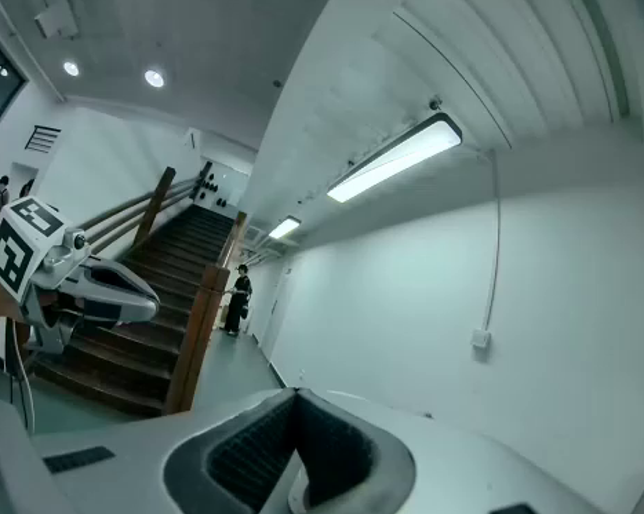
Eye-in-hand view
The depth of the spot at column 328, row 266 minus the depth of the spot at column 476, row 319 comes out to 1.69 m.
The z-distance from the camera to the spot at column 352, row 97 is 1.23 m.
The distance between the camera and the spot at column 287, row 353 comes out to 2.66 m.
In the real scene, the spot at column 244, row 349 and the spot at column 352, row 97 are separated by 3.79 m, point to point.
